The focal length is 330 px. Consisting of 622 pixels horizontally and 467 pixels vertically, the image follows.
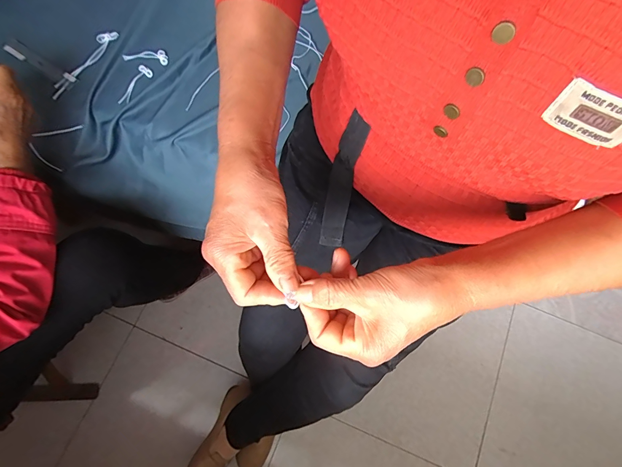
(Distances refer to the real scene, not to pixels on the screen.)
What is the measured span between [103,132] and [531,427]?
1316 mm

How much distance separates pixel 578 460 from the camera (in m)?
0.963

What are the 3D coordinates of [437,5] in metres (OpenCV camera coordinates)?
(0.079, -0.142, 0.207)

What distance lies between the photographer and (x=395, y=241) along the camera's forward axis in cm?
48.9

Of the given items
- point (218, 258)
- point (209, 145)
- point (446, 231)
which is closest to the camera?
point (218, 258)

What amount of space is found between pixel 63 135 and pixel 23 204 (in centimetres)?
18.7

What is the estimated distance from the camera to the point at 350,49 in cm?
27.4

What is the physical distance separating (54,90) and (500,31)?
696 millimetres

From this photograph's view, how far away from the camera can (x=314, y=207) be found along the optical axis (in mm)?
467

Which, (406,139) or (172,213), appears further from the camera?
(172,213)

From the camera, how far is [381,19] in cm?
23.3

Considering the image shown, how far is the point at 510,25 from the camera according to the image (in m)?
0.186

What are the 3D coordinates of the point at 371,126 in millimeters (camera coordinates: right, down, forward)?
(64, -112, 347)

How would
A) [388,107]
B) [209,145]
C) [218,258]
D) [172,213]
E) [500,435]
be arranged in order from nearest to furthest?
[218,258], [388,107], [209,145], [172,213], [500,435]

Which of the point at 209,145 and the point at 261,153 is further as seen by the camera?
the point at 209,145

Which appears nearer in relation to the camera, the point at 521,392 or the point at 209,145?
the point at 209,145

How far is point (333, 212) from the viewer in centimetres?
46.4

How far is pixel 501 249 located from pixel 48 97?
72.6cm

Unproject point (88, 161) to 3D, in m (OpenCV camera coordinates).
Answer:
(-0.403, -0.131, 0.600)

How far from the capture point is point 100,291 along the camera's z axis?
521mm

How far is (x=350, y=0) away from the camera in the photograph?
245mm

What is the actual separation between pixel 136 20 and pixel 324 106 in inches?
19.68

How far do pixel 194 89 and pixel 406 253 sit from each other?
0.500 meters
